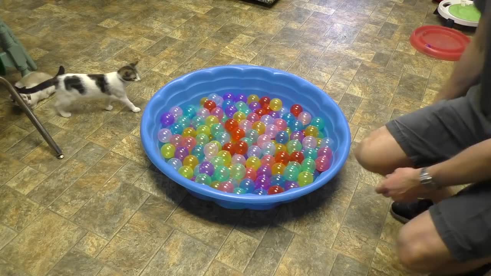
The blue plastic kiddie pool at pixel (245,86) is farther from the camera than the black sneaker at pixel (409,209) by 0.62 metres.
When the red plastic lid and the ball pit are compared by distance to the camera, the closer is the ball pit.
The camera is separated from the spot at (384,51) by 3.48 metres.
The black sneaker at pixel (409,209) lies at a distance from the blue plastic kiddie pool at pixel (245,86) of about 1.15 metres.
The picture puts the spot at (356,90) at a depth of 3.11 metres.
